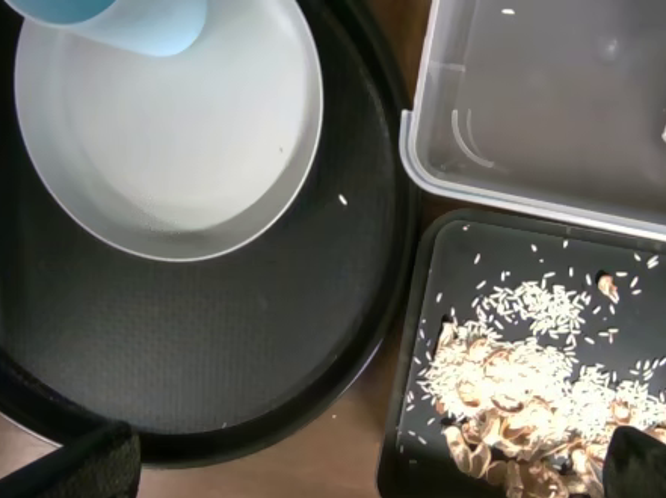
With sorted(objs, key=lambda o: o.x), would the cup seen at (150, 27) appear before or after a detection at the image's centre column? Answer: before
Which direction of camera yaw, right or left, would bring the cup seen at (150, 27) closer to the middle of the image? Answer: left
